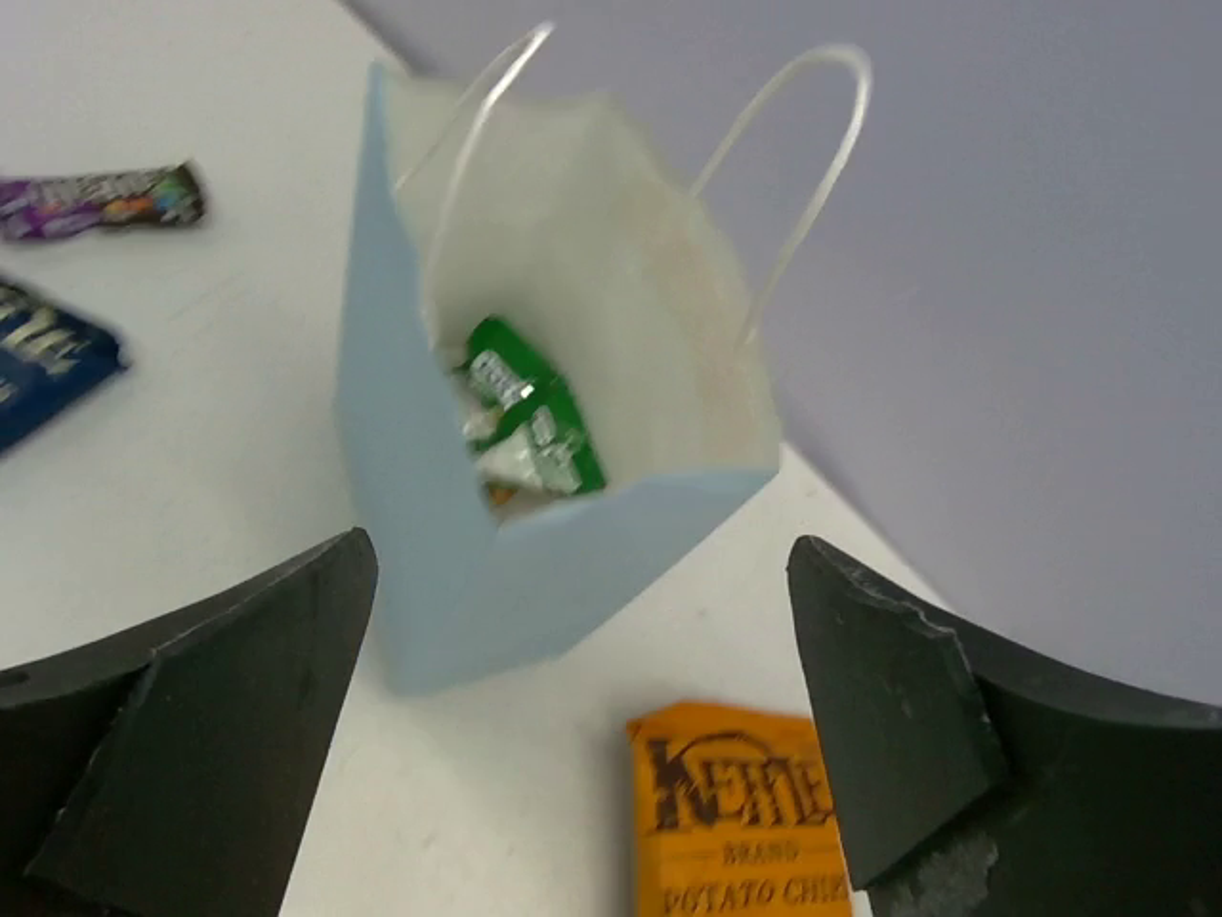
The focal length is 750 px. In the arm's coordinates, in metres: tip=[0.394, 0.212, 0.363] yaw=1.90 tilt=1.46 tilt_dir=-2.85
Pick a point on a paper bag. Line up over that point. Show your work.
Paper bag: at (476, 574)
Where the gripper would land: (389, 797)
Gap right in the picture ≈ -0.002 m
Gap up in the picture ≈ 0.040 m
Picture right, in the arm's axes = (cos(yaw), sin(yaw)) = (cos(1.90), sin(1.90)) = (-0.323, 0.946)
Picture up, in the arm's axes = (-sin(yaw), cos(yaw)) = (-0.946, -0.323)
Move = gap right · picture right + gap up · picture up = -0.002 · (-0.323, 0.946) + 0.040 · (-0.946, -0.323) = (-0.037, -0.015) m
Goal = tip + move = (0.394, 0.212) + (-0.037, -0.015) = (0.357, 0.197) m
Distance to move = √((-0.037)² + (-0.015)²) = 0.040 m
Lined up to begin with (within 0.02 m)? 0.040 ≥ 0.02, so no
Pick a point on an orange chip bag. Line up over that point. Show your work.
Orange chip bag: at (745, 810)
Where the gripper would land: (389, 797)
Gap right in the picture ≈ 0.198 m
Gap up in the picture ≈ -0.003 m
Picture right, in the arm's axes = (cos(yaw), sin(yaw)) = (cos(1.90), sin(1.90)) = (-0.323, 0.946)
Picture up, in the arm's axes = (-sin(yaw), cos(yaw)) = (-0.946, -0.323)
Move = gap right · picture right + gap up · picture up = 0.198 · (-0.323, 0.946) + (-0.003) · (-0.946, -0.323) = (-0.061, 0.188) m
Goal = tip + move = (0.394, 0.212) + (-0.061, 0.188) = (0.333, 0.400) m
Distance to move = √((-0.061)² + 0.188²) = 0.198 m
Lined up to begin with (within 0.02 m)? 0.198 ≥ 0.02, so no
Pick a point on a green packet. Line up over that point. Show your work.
Green packet: at (533, 423)
Where the gripper would land: (389, 797)
Gap right in the picture ≈ 0.043 m
Gap up in the picture ≈ 0.200 m
Picture right, in the arm's axes = (cos(yaw), sin(yaw)) = (cos(1.90), sin(1.90)) = (-0.323, 0.946)
Picture up, in the arm's axes = (-sin(yaw), cos(yaw)) = (-0.946, -0.323)
Move = gap right · picture right + gap up · picture up = 0.043 · (-0.323, 0.946) + 0.200 · (-0.946, -0.323) = (-0.203, -0.024) m
Goal = tip + move = (0.394, 0.212) + (-0.203, -0.024) = (0.191, 0.188) m
Distance to move = √((-0.203)² + (-0.024)²) = 0.204 m
Lined up to begin with (within 0.02 m)? 0.204 ≥ 0.02, so no
